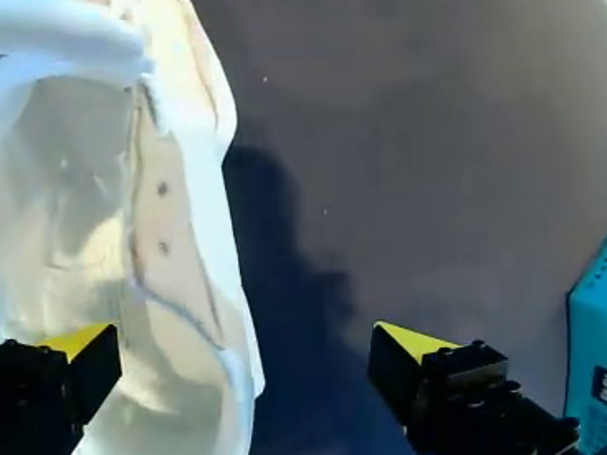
Query: Find the real distance, not the image one, between the point at 359,196 and the point at 341,126.
Result: A straight line from the point at 359,196 to the point at 341,126 would be 4.1 cm long.
Query: As seen in the photo, which lies farther from the camera: the point at 515,301 or the point at 359,196?
Result: Between the point at 515,301 and the point at 359,196, the one lying at greater depth is the point at 515,301.
Query: Find the depth of the point at 247,209.
Result: The point at 247,209 is at a depth of 18.5 cm.
Query: what's the real distance the point at 515,301 to the point at 478,164
Result: Going straight from the point at 515,301 to the point at 478,164 covers 11.9 cm.
